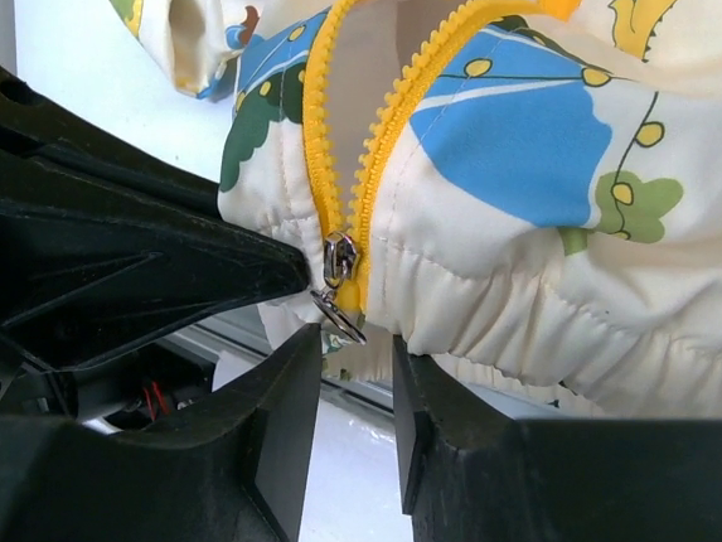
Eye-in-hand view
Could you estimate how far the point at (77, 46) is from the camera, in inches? 17.4 in
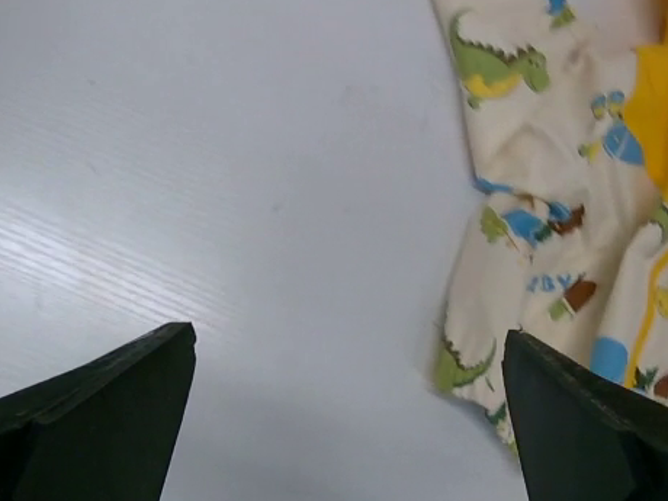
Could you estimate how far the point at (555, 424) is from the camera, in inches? 4.1 in
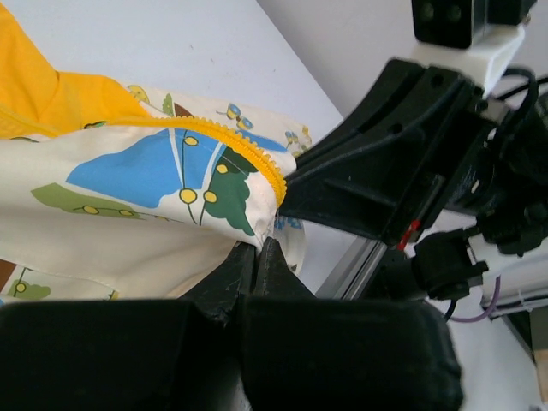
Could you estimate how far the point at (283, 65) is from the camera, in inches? 26.6 in
